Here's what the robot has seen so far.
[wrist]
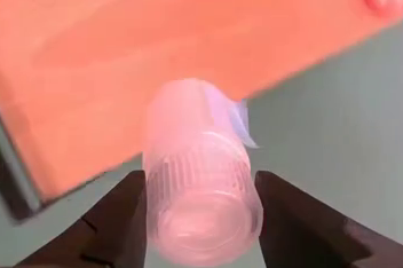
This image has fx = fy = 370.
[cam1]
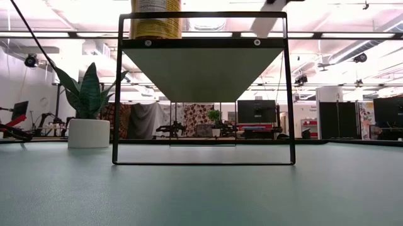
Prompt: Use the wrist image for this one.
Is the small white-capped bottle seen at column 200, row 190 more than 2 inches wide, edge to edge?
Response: No

